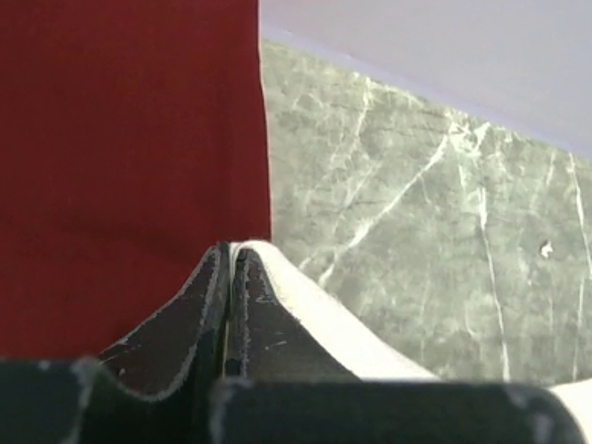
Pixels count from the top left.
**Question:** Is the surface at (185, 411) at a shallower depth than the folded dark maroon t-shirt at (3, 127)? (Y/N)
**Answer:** Y.

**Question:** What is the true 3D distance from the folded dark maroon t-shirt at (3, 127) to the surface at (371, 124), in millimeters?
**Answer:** 251 millimeters.

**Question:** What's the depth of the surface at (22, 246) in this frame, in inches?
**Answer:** 9 inches.

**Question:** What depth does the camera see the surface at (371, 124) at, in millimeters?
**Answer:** 415 millimeters.

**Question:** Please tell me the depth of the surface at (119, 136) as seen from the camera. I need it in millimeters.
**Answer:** 251 millimeters.

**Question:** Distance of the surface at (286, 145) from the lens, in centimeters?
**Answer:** 38 centimeters.

